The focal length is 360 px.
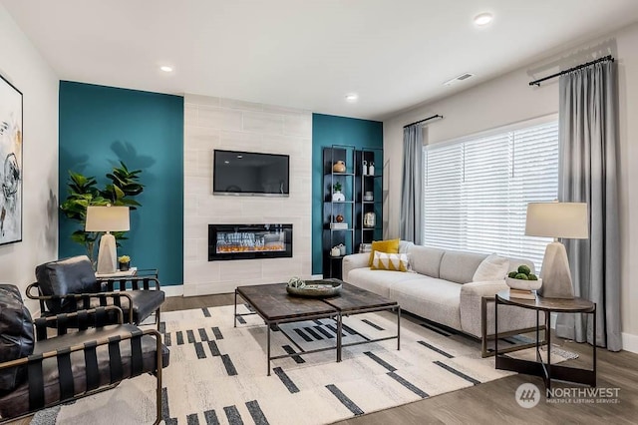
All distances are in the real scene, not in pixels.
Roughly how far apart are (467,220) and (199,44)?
3.83m

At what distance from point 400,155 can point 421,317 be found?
302cm

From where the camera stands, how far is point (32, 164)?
3.68m

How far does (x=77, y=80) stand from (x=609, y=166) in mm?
5889

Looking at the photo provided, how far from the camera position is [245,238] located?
550 centimetres

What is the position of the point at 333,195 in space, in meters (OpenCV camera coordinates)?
(0.24, -0.29, 6.11)

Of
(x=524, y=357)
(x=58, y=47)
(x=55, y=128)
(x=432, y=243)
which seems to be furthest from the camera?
(x=432, y=243)

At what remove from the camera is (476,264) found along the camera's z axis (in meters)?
3.94

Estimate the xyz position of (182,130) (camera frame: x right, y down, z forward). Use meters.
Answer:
(-1.94, -1.17, 5.16)

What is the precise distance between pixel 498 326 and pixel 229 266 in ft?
12.0

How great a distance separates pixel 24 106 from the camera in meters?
3.42

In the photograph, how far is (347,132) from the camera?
6.39 m

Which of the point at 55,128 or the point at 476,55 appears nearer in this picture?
the point at 476,55

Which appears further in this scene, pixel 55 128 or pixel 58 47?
pixel 55 128

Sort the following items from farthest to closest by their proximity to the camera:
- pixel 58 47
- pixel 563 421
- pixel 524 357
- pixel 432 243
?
1. pixel 432 243
2. pixel 58 47
3. pixel 524 357
4. pixel 563 421

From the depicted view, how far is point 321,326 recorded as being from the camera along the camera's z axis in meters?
3.71

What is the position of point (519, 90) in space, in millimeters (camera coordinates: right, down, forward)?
(2265, -1377, 4090)

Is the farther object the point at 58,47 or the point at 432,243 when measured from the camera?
the point at 432,243

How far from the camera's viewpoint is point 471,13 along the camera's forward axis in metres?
2.93

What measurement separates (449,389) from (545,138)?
2.87 metres

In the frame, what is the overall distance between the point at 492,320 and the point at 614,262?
3.81ft

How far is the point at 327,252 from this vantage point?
20.3 ft

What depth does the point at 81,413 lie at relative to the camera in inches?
84.0
